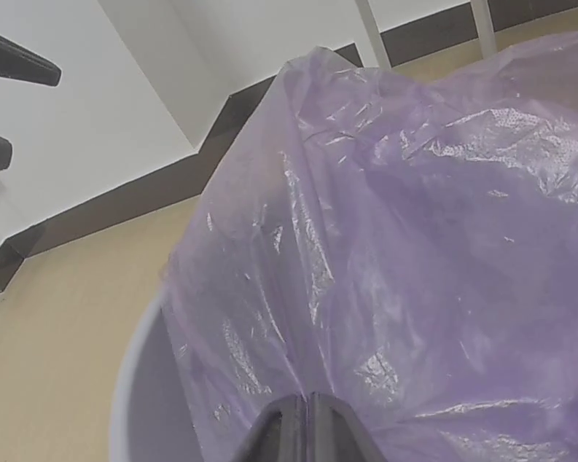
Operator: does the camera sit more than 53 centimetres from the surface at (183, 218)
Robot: Yes
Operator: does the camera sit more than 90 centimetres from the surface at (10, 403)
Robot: No
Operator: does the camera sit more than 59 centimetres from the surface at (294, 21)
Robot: Yes
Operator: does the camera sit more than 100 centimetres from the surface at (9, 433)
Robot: No
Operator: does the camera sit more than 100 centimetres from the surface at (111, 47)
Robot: No
